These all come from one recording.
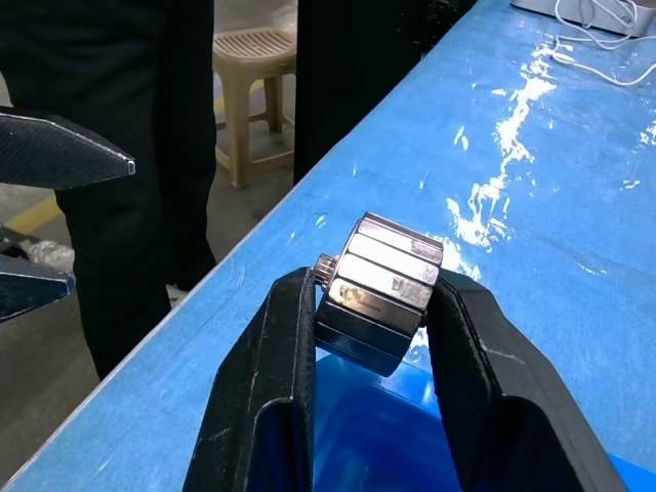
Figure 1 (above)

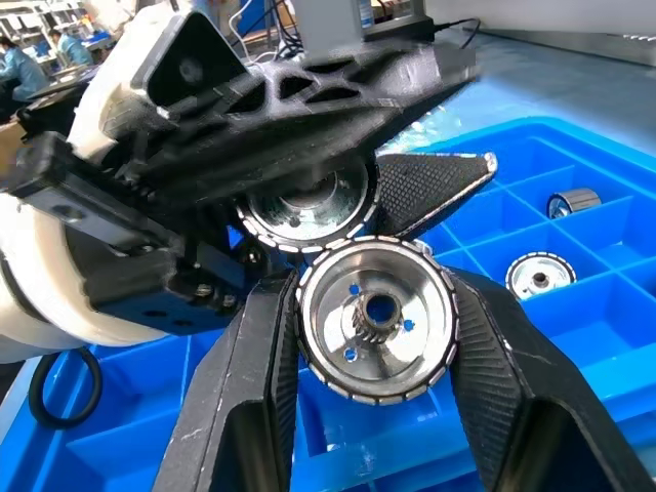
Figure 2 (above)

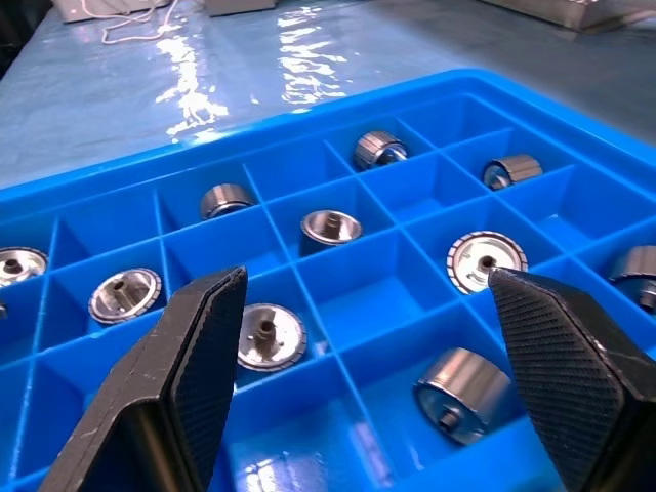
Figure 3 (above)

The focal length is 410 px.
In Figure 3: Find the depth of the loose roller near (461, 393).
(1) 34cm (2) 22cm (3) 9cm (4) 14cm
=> 4
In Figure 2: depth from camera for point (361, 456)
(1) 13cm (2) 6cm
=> 1
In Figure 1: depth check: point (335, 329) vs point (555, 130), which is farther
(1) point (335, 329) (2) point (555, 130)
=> 2
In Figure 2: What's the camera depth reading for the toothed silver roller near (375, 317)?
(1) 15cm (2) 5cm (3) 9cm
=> 3
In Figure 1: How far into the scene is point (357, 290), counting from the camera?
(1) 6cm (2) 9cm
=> 2
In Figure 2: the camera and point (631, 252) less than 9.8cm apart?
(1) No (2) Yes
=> 1
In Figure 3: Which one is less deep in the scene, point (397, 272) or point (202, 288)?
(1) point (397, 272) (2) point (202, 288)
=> 2
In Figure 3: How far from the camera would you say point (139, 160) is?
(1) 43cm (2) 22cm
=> 2
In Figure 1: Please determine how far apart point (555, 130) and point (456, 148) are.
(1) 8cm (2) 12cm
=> 2
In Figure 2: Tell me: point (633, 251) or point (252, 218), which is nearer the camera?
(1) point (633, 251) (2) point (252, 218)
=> 2
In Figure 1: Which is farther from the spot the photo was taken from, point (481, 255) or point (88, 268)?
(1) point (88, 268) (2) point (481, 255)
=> 1
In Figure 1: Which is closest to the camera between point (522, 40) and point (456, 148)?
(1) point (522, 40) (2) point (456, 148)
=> 2
